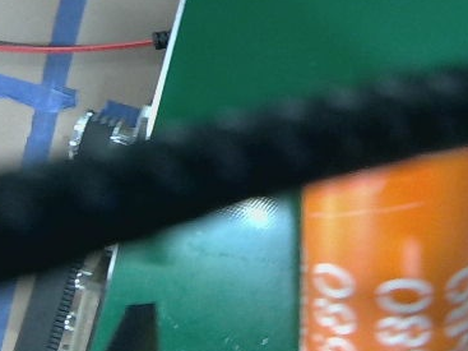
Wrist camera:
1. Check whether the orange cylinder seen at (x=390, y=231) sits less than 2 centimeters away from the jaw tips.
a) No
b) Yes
a
